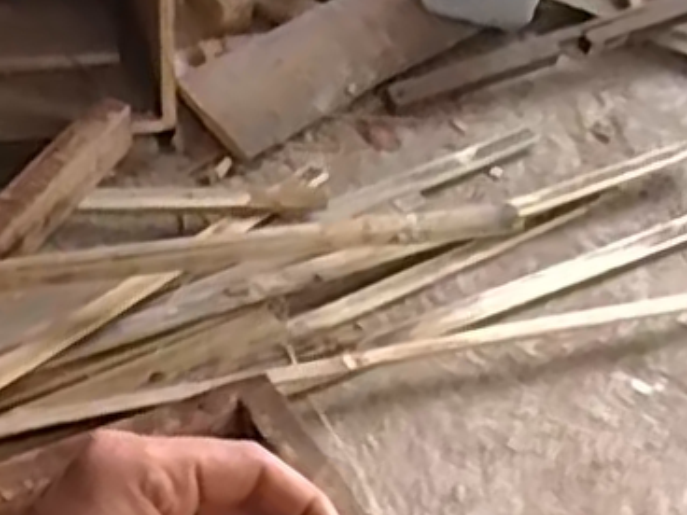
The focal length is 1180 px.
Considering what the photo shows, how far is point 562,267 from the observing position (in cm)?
120.9

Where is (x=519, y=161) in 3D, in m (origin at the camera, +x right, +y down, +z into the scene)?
(0.194, -0.106, 1.335)

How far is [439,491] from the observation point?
1.001 meters

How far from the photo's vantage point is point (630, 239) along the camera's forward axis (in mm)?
1251

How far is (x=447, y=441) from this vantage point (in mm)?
1038

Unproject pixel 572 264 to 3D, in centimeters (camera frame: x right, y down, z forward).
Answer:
(22.9, 0.7, 121.4)

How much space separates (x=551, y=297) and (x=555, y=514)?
10.02 inches

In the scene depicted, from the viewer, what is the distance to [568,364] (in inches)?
44.10

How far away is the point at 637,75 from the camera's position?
1.462 metres

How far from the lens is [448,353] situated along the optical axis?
1.106m

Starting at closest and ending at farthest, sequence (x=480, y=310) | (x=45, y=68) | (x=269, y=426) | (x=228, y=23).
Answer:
(x=269, y=426), (x=480, y=310), (x=45, y=68), (x=228, y=23)

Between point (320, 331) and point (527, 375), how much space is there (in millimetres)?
194

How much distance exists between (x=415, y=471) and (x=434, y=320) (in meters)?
0.184

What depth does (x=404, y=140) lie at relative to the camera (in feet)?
4.377

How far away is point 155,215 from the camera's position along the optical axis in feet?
3.892

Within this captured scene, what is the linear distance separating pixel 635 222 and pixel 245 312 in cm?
44.2

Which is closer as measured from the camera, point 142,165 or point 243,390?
point 243,390

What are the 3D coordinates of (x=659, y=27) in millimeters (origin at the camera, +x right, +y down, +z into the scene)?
(383, -280, 1487)

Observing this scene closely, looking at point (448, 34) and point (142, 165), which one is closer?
point (142, 165)

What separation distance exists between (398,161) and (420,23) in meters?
0.209

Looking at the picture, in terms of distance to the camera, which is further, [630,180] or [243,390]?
[630,180]

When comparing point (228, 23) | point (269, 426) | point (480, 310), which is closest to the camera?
point (269, 426)

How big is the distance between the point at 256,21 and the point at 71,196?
0.410 meters
